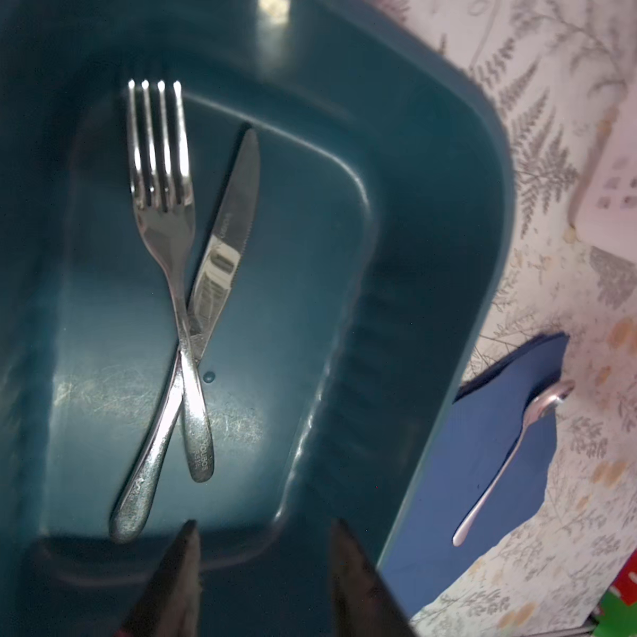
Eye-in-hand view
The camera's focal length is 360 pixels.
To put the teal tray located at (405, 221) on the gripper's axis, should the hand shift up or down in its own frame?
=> up
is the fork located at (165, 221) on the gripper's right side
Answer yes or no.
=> no
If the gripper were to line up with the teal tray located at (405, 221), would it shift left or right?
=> right
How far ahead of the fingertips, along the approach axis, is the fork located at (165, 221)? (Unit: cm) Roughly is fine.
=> 8 cm
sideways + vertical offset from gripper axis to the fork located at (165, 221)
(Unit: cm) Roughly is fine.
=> left: 4 cm and up: 6 cm
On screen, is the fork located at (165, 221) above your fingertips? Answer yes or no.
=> yes
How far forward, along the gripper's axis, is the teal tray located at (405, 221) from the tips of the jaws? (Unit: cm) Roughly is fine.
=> 11 cm
